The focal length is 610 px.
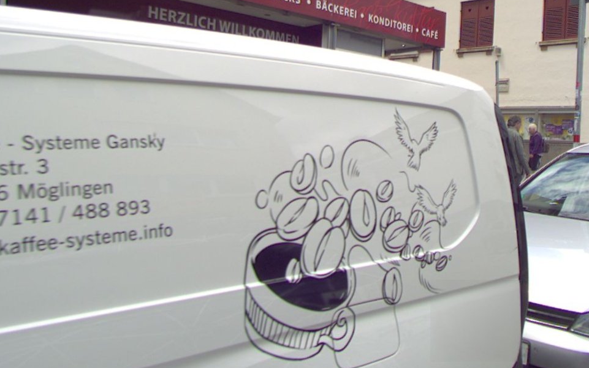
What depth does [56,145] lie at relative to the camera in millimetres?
1330

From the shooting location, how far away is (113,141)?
1.39 m

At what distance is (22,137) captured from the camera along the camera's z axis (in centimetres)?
129

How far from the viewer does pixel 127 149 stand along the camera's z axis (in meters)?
1.42

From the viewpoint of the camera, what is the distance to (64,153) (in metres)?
1.20

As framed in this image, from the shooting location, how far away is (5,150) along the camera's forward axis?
1.20m

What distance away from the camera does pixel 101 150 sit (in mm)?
1370

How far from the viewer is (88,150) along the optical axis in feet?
4.43
